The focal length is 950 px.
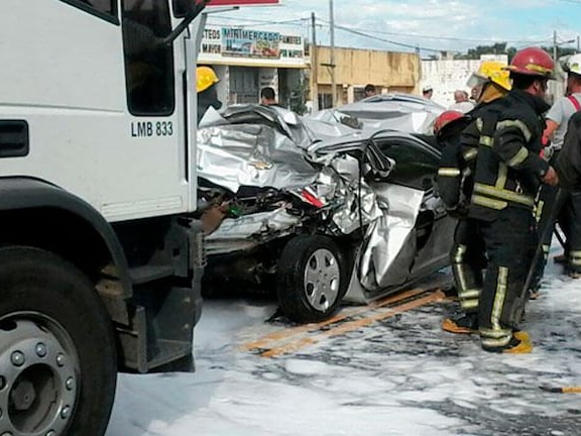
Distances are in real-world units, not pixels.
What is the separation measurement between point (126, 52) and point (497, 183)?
3018 millimetres

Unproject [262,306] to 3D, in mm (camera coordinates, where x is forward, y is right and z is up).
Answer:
(7611, -221, -703)

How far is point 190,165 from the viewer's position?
15.0ft

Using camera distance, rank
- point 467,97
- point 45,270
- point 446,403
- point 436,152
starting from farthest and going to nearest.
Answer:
point 467,97 → point 436,152 → point 446,403 → point 45,270

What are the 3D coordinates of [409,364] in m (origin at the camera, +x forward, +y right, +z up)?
(6.06, 0.75, -0.93)

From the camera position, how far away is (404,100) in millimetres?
11240

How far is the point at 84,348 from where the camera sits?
12.3 feet

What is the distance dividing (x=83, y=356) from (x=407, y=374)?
8.56ft

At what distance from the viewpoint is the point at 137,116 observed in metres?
4.19

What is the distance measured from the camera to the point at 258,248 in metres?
6.95

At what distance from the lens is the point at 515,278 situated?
6.37 metres

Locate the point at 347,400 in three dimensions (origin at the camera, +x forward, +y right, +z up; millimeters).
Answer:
(5306, 317, -1014)

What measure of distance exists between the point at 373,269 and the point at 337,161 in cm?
91

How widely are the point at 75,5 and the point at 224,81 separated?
3452cm

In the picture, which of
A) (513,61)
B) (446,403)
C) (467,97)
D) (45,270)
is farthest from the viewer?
(467,97)

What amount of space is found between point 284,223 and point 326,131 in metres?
1.76

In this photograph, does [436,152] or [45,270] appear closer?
[45,270]

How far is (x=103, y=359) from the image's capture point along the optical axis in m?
3.85

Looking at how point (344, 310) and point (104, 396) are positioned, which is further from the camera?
point (344, 310)

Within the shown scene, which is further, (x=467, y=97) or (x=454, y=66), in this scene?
(x=454, y=66)

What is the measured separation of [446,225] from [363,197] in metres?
1.12

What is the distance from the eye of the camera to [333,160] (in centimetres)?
730

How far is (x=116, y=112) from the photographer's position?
4065mm
